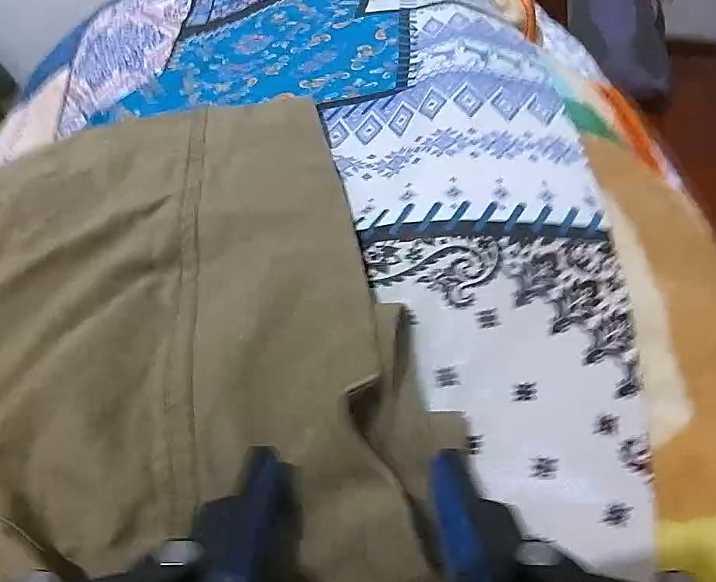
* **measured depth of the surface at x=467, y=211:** 0.178 metres
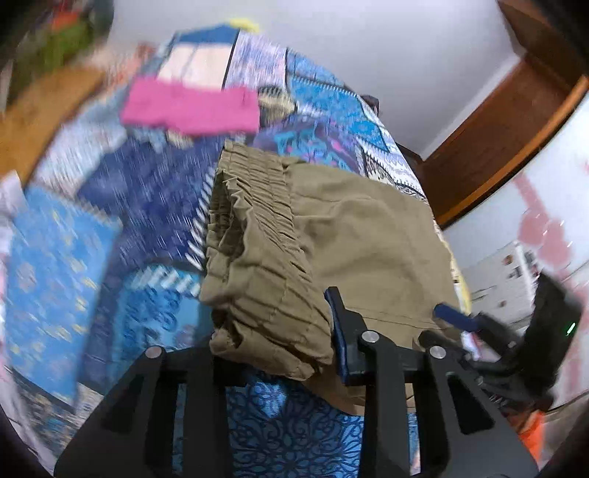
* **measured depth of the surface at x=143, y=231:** 0.185 metres
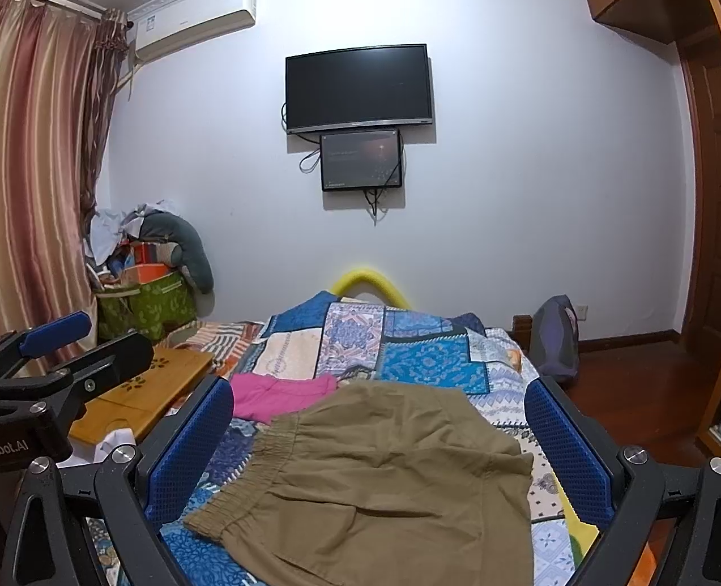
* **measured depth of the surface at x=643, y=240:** 1.545 metres
